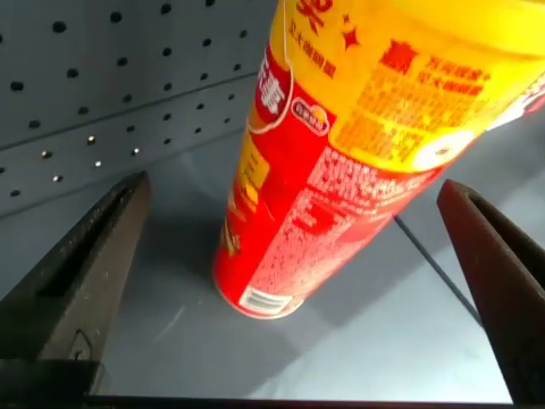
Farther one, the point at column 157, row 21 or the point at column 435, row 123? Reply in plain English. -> That would be the point at column 157, row 21.
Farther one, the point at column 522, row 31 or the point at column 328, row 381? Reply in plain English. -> That would be the point at column 328, row 381.
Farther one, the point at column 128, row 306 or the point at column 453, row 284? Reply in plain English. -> That would be the point at column 453, row 284.
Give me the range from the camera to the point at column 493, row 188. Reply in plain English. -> 34.6 cm or so.
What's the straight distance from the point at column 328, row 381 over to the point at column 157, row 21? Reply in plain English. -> roughly 21.5 cm
